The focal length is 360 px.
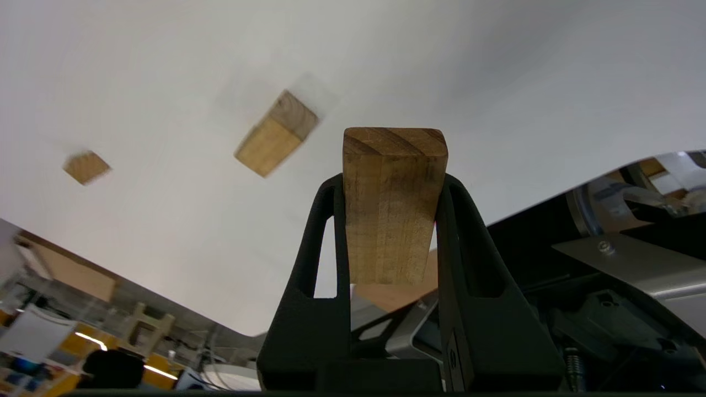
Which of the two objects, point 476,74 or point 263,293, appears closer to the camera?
point 476,74

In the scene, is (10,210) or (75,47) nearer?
(75,47)

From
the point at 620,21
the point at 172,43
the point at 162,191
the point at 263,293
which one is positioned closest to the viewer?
the point at 620,21

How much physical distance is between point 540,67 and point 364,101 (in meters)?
0.13

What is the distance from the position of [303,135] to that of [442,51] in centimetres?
13.4

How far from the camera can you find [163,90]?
32.6 cm

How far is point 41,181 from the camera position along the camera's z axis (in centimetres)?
48.4

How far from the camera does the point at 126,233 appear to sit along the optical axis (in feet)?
1.74

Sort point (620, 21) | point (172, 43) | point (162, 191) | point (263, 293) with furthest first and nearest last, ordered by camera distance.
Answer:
point (263, 293) > point (162, 191) > point (172, 43) > point (620, 21)

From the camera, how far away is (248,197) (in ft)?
1.34

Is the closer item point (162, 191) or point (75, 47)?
point (75, 47)

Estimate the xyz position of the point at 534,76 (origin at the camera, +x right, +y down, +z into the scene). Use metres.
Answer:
(0.126, -0.087, 0.249)

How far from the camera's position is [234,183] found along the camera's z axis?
0.40m

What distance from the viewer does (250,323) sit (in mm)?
657

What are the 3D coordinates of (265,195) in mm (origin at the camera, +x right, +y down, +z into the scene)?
(-100, -5, 400)

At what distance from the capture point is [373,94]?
285 millimetres

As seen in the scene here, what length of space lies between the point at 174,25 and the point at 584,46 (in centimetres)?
29.8

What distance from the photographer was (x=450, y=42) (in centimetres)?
24.6

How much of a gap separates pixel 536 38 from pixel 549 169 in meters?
0.11

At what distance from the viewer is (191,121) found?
344 mm

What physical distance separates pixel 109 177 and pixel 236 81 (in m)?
0.26

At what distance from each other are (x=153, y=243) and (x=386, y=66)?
0.45 m

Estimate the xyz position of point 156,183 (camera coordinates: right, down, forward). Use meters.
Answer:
(-0.238, -0.020, 0.427)
